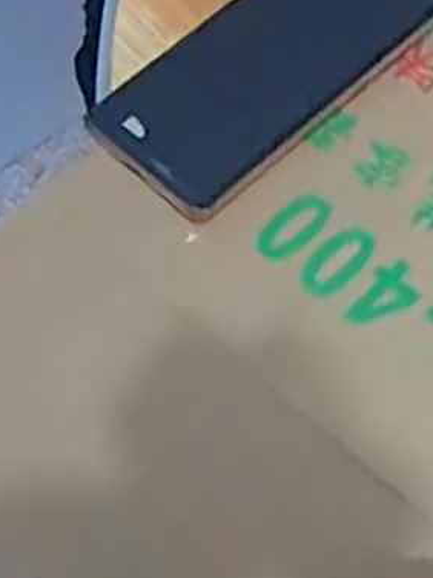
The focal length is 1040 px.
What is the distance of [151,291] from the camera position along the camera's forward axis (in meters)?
0.396

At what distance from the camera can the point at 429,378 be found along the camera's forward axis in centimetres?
37.8

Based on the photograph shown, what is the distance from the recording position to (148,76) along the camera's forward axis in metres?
0.442

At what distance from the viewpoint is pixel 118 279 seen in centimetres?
39.4

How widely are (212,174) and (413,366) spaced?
0.112 metres

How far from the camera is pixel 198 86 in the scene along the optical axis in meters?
0.435

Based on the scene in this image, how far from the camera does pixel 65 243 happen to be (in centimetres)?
39.4

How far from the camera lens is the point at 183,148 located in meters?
0.424

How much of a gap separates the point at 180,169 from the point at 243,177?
0.026m

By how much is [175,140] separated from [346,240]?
81mm

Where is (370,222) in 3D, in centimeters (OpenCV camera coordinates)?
(6.1, -2.7, 41.2)

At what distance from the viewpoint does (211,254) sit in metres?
0.408

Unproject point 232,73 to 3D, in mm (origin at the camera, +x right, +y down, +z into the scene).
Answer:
(7, -91, 436)

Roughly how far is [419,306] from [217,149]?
0.104 meters

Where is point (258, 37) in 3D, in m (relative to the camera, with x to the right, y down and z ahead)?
(0.018, -0.108, 0.442)

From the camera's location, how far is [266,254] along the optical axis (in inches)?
16.15
